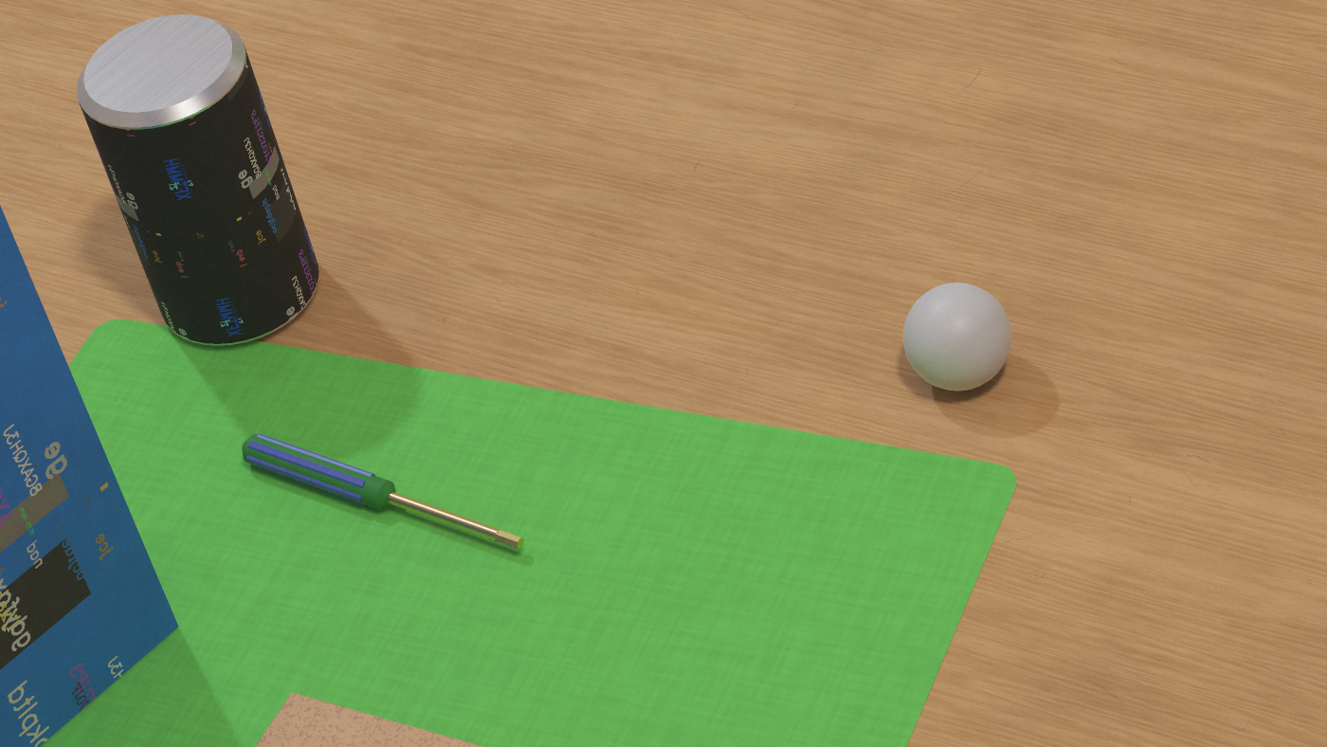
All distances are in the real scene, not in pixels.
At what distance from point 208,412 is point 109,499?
13.7 cm

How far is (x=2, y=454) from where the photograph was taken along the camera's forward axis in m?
1.059

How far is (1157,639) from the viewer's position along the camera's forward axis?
1076 millimetres

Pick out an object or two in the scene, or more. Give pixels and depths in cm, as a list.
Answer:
- screwdriver (354, 484): 118.0 cm

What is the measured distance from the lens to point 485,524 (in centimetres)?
115.8

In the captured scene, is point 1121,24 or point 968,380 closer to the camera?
point 968,380

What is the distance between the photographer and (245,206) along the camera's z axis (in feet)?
3.999

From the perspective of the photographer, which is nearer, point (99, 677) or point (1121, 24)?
point (99, 677)

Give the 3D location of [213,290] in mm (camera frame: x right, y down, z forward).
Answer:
(-176, -32, 1239)

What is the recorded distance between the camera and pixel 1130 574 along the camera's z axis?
109.9cm

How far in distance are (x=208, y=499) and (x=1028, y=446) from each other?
0.311 m

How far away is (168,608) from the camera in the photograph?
1150 mm

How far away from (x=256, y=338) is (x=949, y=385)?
0.284 metres

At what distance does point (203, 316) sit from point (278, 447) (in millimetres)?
79

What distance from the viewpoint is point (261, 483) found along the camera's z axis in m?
1.205

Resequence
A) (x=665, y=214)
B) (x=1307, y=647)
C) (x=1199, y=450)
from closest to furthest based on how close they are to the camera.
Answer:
(x=1307, y=647), (x=1199, y=450), (x=665, y=214)

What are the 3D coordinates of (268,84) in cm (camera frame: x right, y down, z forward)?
(-17.2, -12.6, 138.4)

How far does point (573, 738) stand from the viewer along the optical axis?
1.089 meters
